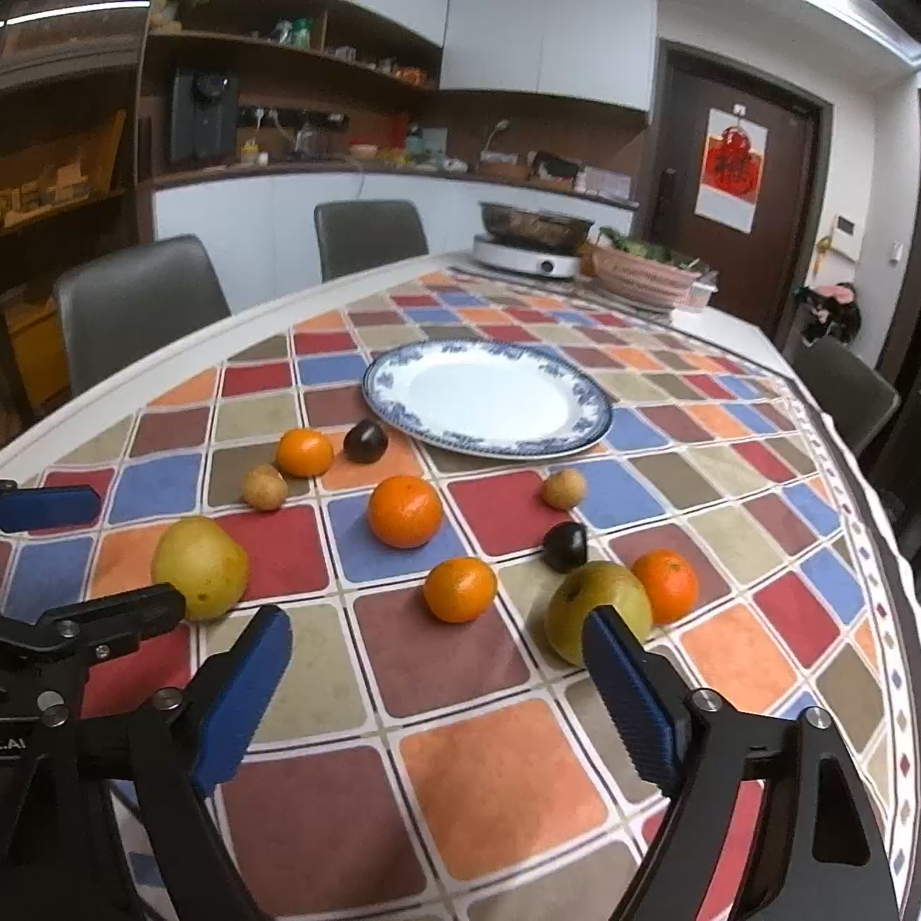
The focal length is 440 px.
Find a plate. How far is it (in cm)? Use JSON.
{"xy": [487, 396], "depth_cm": 37.6}
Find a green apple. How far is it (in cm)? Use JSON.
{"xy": [598, 582], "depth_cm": 17.1}
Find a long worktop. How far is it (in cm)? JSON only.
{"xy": [384, 169], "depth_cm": 131.6}
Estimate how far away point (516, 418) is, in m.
0.350
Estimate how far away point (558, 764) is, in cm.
14.8
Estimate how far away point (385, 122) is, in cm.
167.9
